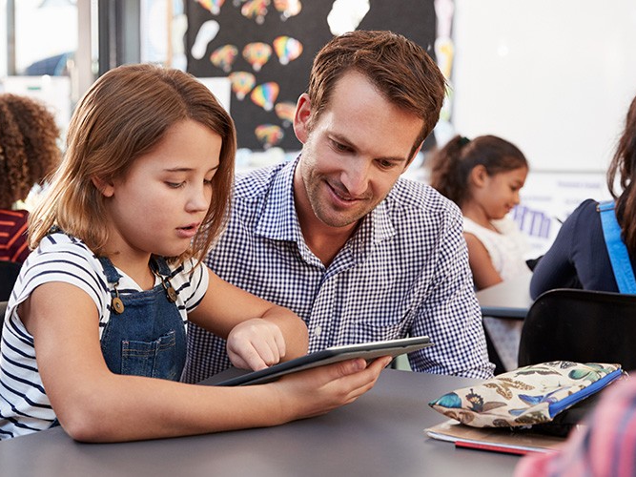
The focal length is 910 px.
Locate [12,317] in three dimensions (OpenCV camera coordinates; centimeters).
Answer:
(-38, 10, 114)

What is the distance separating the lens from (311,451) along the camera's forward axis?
92 cm

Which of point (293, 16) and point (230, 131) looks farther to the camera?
point (293, 16)

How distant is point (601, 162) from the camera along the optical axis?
4340 millimetres

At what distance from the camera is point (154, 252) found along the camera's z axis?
1.27m

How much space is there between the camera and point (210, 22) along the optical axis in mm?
5196

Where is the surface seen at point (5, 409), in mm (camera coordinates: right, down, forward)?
(-413, 226, 1201)

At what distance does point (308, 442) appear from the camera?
959 millimetres

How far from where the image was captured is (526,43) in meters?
4.45

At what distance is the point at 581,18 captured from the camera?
4.33 metres

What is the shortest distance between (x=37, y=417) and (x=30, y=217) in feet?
0.98

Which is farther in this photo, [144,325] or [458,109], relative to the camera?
[458,109]

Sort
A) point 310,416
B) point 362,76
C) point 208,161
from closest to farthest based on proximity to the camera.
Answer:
1. point 310,416
2. point 208,161
3. point 362,76

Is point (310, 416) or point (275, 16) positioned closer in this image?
point (310, 416)

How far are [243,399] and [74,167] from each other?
455mm

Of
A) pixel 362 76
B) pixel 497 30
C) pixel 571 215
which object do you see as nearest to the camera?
pixel 362 76

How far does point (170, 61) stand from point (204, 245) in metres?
4.02

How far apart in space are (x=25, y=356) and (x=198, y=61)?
4242 millimetres

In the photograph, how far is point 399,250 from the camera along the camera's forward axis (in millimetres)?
1690

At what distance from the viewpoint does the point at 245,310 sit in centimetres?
144

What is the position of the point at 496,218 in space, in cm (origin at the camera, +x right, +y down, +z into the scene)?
(68, -7, 350)

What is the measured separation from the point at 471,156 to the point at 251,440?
2.71m

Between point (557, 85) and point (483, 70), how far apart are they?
371 mm
